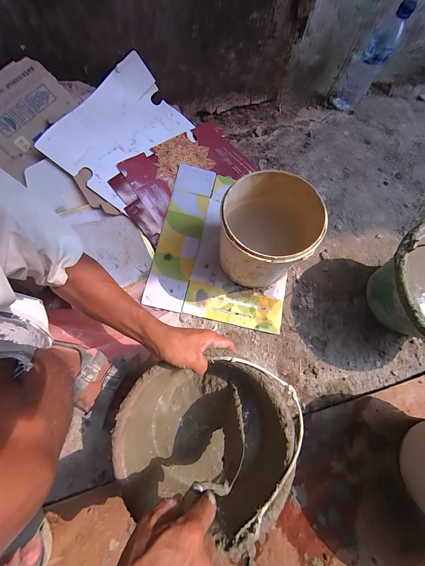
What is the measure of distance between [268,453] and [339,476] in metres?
0.17

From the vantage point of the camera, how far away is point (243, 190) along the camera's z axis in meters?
0.44

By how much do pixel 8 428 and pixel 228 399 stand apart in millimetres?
316

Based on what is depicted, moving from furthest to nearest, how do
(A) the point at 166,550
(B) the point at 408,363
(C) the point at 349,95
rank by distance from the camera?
1. (C) the point at 349,95
2. (B) the point at 408,363
3. (A) the point at 166,550

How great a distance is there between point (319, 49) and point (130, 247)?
2.346 feet

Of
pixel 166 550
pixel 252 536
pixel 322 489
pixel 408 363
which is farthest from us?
pixel 408 363

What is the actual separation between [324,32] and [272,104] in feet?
0.58

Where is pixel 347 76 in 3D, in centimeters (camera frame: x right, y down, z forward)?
(37.8, -58.5, 59.9)

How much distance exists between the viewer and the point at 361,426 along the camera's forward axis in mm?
447

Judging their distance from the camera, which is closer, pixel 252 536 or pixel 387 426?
pixel 252 536

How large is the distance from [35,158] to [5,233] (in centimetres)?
35.8

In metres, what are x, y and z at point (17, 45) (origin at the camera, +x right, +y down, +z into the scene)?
(-0.392, -0.478, 0.408)

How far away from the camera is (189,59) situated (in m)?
0.51

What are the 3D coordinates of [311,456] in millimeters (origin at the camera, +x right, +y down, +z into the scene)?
(186, 327, 436)

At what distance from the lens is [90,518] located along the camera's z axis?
41.3cm

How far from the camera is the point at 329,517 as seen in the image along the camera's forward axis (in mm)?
401

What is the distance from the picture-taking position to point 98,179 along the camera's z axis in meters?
0.49

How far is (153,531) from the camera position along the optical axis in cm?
21.8

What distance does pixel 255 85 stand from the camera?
605 mm

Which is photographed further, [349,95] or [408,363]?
[349,95]

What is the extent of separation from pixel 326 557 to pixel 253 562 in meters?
0.12

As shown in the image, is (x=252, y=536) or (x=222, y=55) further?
(x=222, y=55)

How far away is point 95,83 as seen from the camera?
1.642ft
